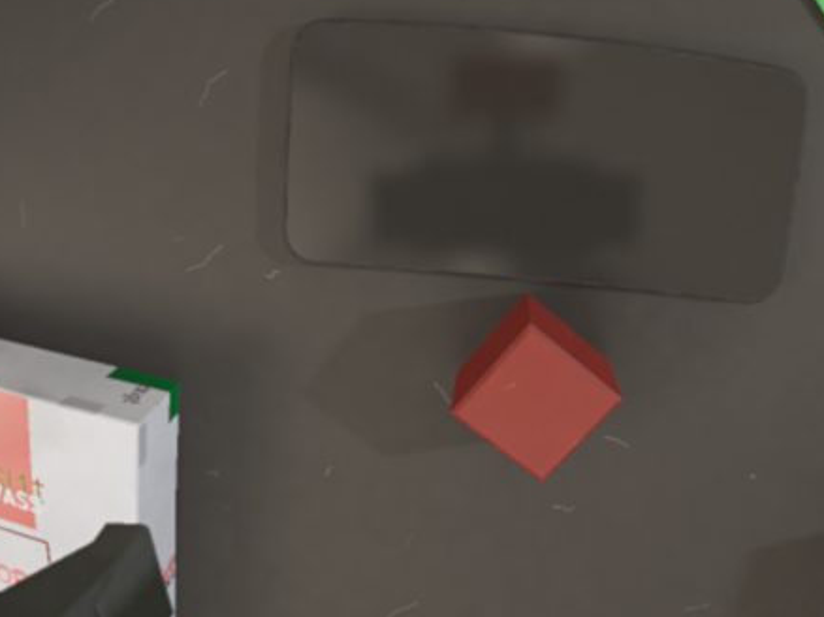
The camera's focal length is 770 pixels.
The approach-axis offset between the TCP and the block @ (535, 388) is 11.7 centimetres.
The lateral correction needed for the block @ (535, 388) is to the right.
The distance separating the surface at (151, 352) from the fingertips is 20.0 centimetres.
